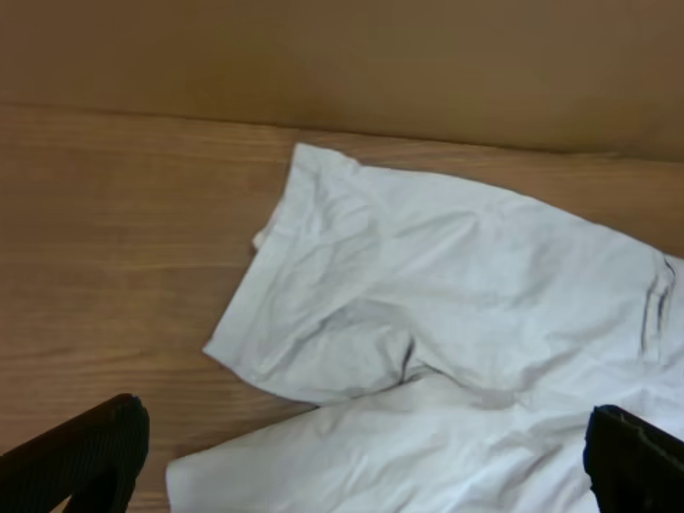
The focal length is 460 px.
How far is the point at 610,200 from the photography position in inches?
21.54

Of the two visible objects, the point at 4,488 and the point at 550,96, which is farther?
the point at 550,96

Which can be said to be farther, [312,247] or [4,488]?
[312,247]

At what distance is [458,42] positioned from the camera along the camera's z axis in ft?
1.293

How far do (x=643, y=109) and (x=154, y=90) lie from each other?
1.682ft

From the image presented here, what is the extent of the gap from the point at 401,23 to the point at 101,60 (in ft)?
0.906

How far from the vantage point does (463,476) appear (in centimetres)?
44.0

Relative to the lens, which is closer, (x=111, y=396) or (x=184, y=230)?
(x=111, y=396)

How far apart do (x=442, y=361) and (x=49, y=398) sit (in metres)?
0.371

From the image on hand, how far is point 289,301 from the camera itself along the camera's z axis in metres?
0.475

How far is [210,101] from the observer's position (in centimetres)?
49.2

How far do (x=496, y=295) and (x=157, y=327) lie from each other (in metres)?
0.350

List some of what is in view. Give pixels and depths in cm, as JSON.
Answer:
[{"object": "shorts", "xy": [483, 328], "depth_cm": 48.5}]

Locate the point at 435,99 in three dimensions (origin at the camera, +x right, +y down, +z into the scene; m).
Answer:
(0.097, -0.163, 0.473)

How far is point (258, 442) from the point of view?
17.06 inches

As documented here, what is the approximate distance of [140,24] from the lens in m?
0.391

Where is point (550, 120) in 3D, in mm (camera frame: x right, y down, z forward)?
(234, -152, 503)

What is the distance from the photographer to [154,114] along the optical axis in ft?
1.707
